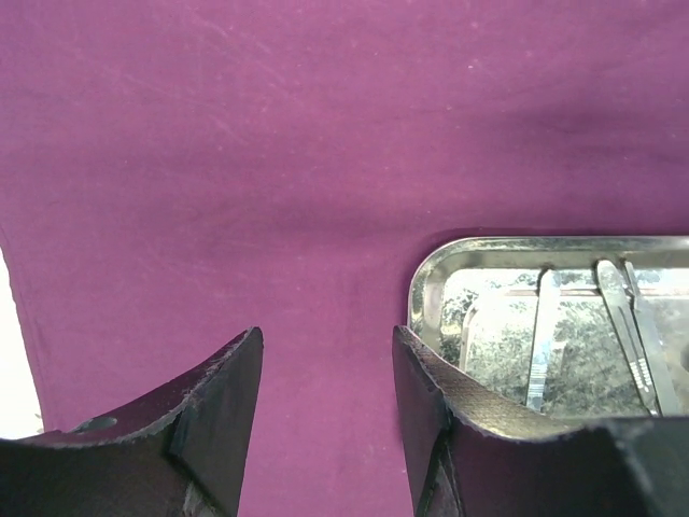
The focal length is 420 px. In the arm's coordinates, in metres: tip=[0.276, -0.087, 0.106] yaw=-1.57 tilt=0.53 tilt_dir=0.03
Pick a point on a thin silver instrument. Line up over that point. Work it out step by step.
Thin silver instrument: pixel (549, 285)
Spot straight below the gripper: (337, 254)
Error right in the picture ~ 0.123 m
Error up in the picture ~ -0.018 m
Picture right, in the arm's axes = (cos(yaw), sin(yaw)) = (cos(-1.57), sin(-1.57)) = (0.001, -1.000)
Picture up, in the arm's axes = (-sin(yaw), cos(yaw)) = (1.000, 0.001)
Move = error right * picture right + error up * picture up = 0.123 * (0.001, -1.000) + (-0.018) * (1.000, 0.001) = (-0.018, -0.123) m
Goal = tip + move = (0.276, -0.087) + (-0.018, -0.123) = (0.258, -0.210) m
Distance to move = sqrt((-0.018)**2 + (-0.123)**2) = 0.124 m
Lined up before the move (within 0.02 m)? 0.124 >= 0.02, so no
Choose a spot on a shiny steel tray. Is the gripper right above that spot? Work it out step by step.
Shiny steel tray: pixel (475, 290)
Spot straight below the gripper: (337, 254)
Error right in the picture ~ 0.080 m
Error up in the picture ~ -0.021 m
Picture right, in the arm's axes = (cos(yaw), sin(yaw)) = (cos(-1.57), sin(-1.57)) = (0.001, -1.000)
Picture up, in the arm's axes = (-sin(yaw), cos(yaw)) = (1.000, 0.001)
Move = error right * picture right + error up * picture up = 0.080 * (0.001, -1.000) + (-0.021) * (1.000, 0.001) = (-0.021, -0.080) m
Goal = tip + move = (0.276, -0.087) + (-0.021, -0.080) = (0.255, -0.167) m
Distance to move = sqrt((-0.021)**2 + (-0.080)**2) = 0.083 m
Lined up (within 0.02 m)? 0.083 >= 0.02, so no
